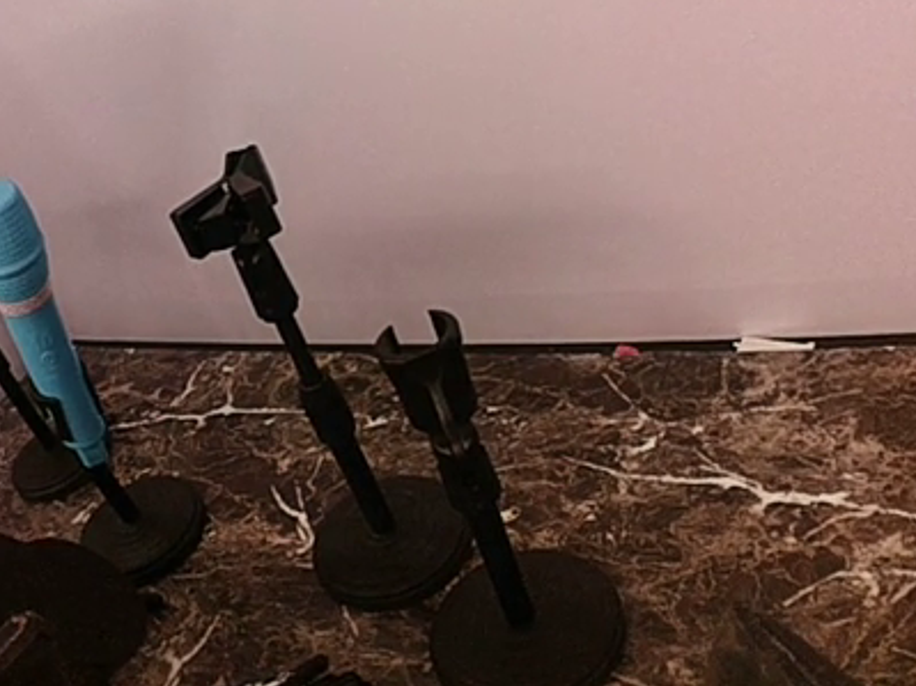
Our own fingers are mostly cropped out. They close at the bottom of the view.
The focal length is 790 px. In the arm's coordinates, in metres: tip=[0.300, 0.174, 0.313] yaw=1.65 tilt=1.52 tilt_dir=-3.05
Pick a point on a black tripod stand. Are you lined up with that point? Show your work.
Black tripod stand: at (391, 549)
Spot straight below the gripper: below the picture
Gap right in the picture ≈ -0.085 m
Gap up in the picture ≈ 0.284 m
Picture right, in the arm's axes = (cos(yaw), sin(yaw)) = (cos(1.65), sin(1.65)) = (-0.079, 0.997)
Picture up, in the arm's axes = (-sin(yaw), cos(yaw)) = (-0.997, -0.079)
Move = gap right × picture right + gap up × picture up = -0.085 × (-0.079, 0.997) + 0.284 × (-0.997, -0.079) = (-0.276, -0.107) m
Goal = tip + move = (0.300, 0.174) + (-0.276, -0.107) = (0.024, 0.067) m
Length of the move = √((-0.276)² + (-0.107)²) = 0.296 m
Lined up (within 0.02 m)? 0.296 ≥ 0.02, so no
